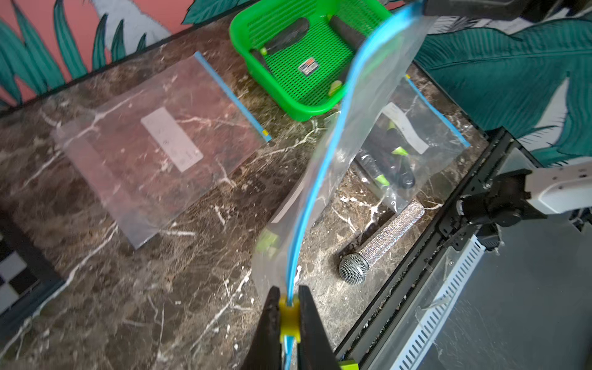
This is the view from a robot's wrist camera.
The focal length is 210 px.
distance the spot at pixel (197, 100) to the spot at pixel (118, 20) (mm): 221
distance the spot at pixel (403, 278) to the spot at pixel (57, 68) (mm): 830
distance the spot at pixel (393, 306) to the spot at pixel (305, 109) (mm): 409
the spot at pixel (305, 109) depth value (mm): 399
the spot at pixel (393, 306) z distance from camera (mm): 420
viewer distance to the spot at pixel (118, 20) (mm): 442
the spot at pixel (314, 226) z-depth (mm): 436
